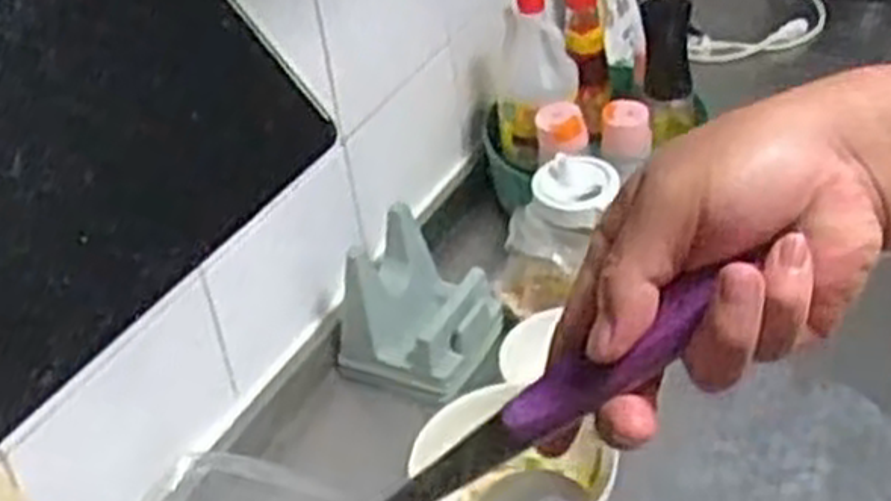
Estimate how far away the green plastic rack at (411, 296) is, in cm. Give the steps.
Opposite edges: (346, 260), (476, 372)
Actual span ~ 15.6 cm
Span in pixels = sqrt((476 - 346)**2 + (372 - 260)**2) = 172 px
Focal length ~ 1180 px
Distance from the camera = focal length * actual span / span in pixels = 1180 * 15.6 / 172 = 107.0 cm
